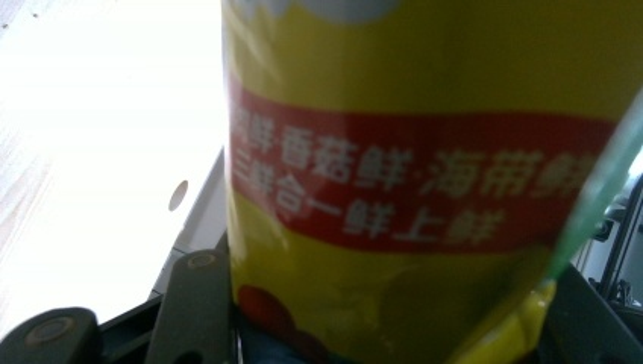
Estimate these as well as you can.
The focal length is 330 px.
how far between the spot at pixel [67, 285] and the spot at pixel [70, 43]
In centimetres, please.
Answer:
It's about 23.5 cm.
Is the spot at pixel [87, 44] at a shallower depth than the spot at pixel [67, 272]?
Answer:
yes
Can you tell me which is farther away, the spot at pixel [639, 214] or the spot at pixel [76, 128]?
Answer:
The spot at pixel [639, 214] is further away.
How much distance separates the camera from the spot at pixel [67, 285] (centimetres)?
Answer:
Close to 31.3 cm.
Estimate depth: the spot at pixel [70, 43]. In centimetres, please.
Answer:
It's roughly 19.7 cm from the lens.
